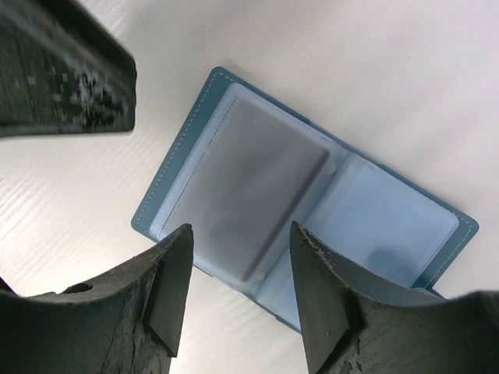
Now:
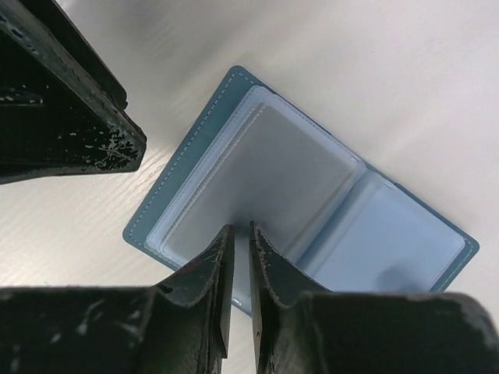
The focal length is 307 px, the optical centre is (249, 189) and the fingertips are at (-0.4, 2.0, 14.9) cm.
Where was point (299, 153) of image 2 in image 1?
[275, 140]
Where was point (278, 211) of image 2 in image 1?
[261, 196]
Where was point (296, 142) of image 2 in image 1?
[272, 130]
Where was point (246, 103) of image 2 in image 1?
[226, 99]
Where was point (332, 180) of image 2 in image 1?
[311, 164]
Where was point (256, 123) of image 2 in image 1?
[233, 115]
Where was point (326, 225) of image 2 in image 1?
[309, 208]
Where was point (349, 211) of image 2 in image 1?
[331, 194]
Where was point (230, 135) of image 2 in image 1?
[213, 128]
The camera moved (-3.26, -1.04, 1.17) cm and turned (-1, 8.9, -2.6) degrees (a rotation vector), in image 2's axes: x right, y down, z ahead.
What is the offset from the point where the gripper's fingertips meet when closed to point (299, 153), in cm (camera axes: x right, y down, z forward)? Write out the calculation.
Same point in image 1: (275, 140)
Lens distortion: small
Corrected for the turn = (275, 140) rotated by (1, -8.9, 2.6) degrees = (230, 135)
Shift in x = 230 - 299 = -69 px
Pixels from centre = 230 - 249 = -19 px
Depth = (focal length * move right - pixels from centre * move ahead) / shift = (307 * (-3.26) - (-19) * 1.17) / (-69) = (-1000.82 - (-22.23)) / (-69) = -978.59 / (-69) = 14.2 cm
Right of the camera = (x - centre x) * depth / focal length = (299 - 249) * 14.2 / 307 = 2.3 cm
Down from the camera = (y - centre y) * depth / focal length = (153 - 189) * 14.2 / 307 = -1.7 cm
Offset = (right, down, depth) - fingertips = (2.3, -1.7, 14.2) - (-0.4, 2.0, 14.9) = (2.7, -3.7, -0.7) cm
Is that point where the fingertips would close? no
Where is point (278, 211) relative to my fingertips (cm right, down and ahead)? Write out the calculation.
Same point in image 1: (261, 196)
Lens distortion: small
Corrected for the turn = (261, 196) rotated by (1, -8.9, 2.6) degrees = (213, 190)
Shift in x = 213 - 278 = -65 px
Pixels from centre = 213 - 249 = -36 px
Depth = (focal length * move right - pixels from centre * move ahead) / shift = (307 * (-3.26) - (-36) * 1.17) / (-65) = (-1000.82 - (-42.12)) / (-65) = -958.7 / (-65) = 14.7 cm
Right of the camera = (x - centre x) * depth / focal length = (278 - 249) * 14.7 / 307 = 1.4 cm
Down from the camera = (y - centre y) * depth / focal length = (211 - 189) * 14.7 / 307 = 1.1 cm
Offset = (right, down, depth) - fingertips = (1.4, 1.1, 14.7) - (-0.4, 2.0, 14.9) = (1.8, -0.9, -0.2) cm
Is that point where the fingertips would close? maybe
